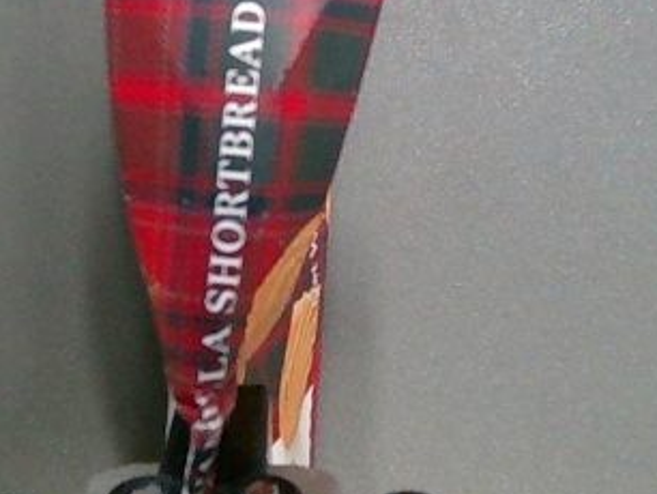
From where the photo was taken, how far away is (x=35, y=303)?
23.5 cm

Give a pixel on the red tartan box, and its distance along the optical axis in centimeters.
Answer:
(252, 102), 10.5 centimeters

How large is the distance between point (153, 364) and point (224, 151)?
0.477ft

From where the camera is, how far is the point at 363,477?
24.9cm

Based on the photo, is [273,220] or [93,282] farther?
[93,282]

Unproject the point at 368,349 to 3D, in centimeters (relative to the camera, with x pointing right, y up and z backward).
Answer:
(1.1, -2.8, -23.9)

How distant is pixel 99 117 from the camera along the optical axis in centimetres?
22.2

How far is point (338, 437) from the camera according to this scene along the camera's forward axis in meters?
0.244

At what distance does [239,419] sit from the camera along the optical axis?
0.475ft

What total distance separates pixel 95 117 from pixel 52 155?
0.054 ft

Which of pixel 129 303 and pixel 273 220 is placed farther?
pixel 129 303

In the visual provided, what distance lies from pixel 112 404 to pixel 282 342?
3.65 inches

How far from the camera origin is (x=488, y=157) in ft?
0.742

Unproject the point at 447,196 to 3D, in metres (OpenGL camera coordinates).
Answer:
(0.032, 0.014, -0.229)

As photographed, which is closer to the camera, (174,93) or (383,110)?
(174,93)

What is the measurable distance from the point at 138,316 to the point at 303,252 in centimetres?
13.0

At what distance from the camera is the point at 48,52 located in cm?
21.7

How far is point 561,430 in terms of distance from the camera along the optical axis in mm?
246
